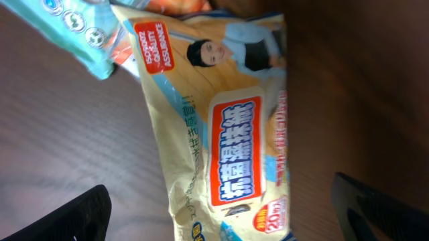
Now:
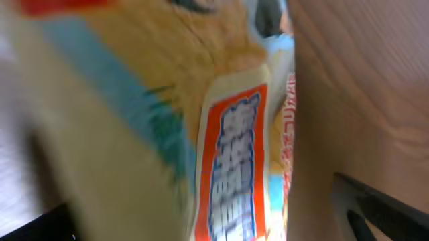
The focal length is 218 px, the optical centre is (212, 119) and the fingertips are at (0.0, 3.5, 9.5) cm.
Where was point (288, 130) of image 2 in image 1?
[280, 127]
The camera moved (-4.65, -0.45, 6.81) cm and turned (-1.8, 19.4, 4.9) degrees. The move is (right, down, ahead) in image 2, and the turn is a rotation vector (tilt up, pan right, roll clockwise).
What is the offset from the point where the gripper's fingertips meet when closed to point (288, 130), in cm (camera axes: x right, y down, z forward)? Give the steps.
Same point in image 1: (280, 127)
Lens distortion: small
With the camera's turn undone = (280, 127) rotated by (1.8, -19.4, -4.9) degrees = (204, 117)
Shift in x = 204 − 288 = -84 px
Pixels from centre = 204 − 212 = -8 px
Depth = (focal length × move right − pixels from centre × move ahead) ÷ shift = (218 × (-4.65) − (-8) × 6.81) ÷ (-84) = (-1013.7 − (-54.48)) ÷ (-84) = -959.22 ÷ (-84) = 11.4 cm
Right of the camera = (x − centre x) × depth ÷ focal length = (288 − 212) × 11.4 ÷ 218 = 4.0 cm
Down from the camera = (y − centre y) × depth ÷ focal length = (130 − 119) × 11.4 ÷ 218 = 0.6 cm
From the fingertips = (right, down, depth) − fingertips = (4.0, 0.6, 11.4) − (0.0, 3.5, 9.5) = (4.0, -2.9, 1.9) cm
Between the fingers? no
